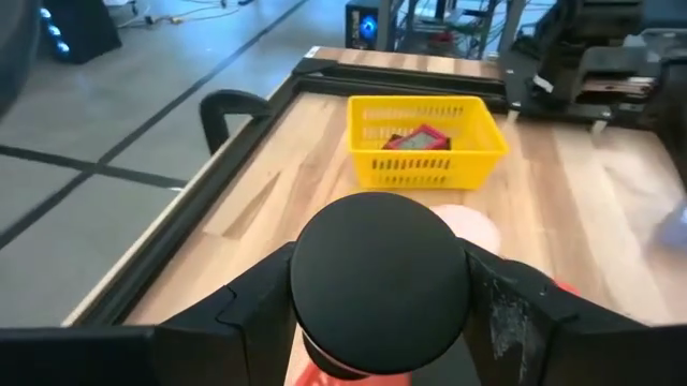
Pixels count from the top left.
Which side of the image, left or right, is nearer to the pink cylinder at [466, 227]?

Right

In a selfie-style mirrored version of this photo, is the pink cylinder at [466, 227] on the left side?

Yes

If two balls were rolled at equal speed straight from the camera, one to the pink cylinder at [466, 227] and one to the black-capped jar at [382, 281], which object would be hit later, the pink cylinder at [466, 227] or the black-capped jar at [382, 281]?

The pink cylinder

